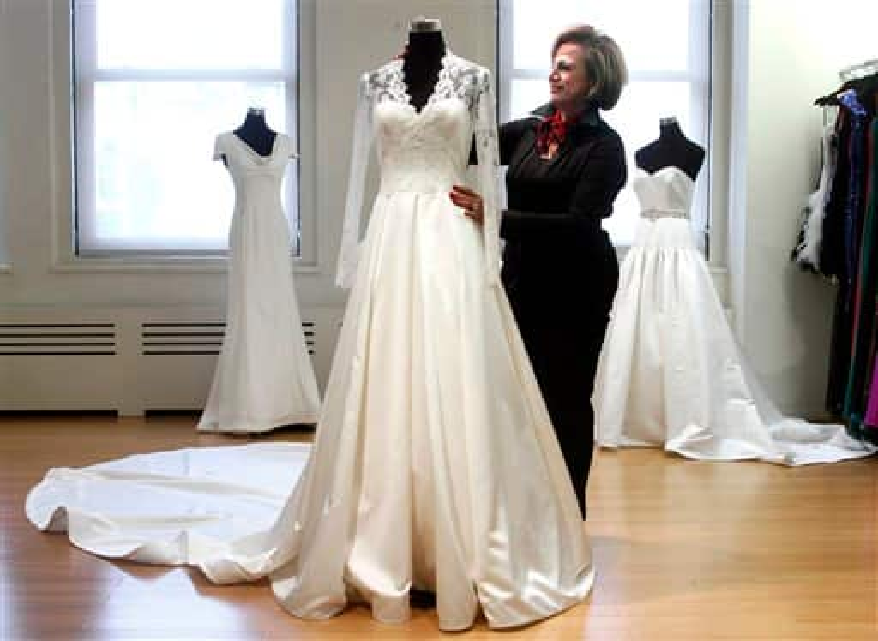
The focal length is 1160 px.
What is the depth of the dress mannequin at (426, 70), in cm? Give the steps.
Edges: (436, 18), (414, 108)
Actual size: about 23.2 cm
Size in the image = sqrt((436 - 414)^2 + (108 - 18)^2) = 93 px
Depth = focal length * actual size / size in the image = 1160 * 23.2 / 93 = 289.4 cm
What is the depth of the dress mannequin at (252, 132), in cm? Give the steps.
Edges: (240, 124), (272, 152)
Actual size: about 20.7 cm
Size in the image = sqrt((272 - 240)^2 + (152 - 124)^2) = 43 px
Depth = focal length * actual size / size in the image = 1160 * 20.7 / 43 = 558.4 cm
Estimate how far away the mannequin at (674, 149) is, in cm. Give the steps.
Edges: (646, 144), (695, 181)
Actual size: about 27.9 cm
Size in the image = sqrt((695 - 646)^2 + (181 - 144)^2) = 61 px
Depth = focal length * actual size / size in the image = 1160 * 27.9 / 61 = 530.6 cm
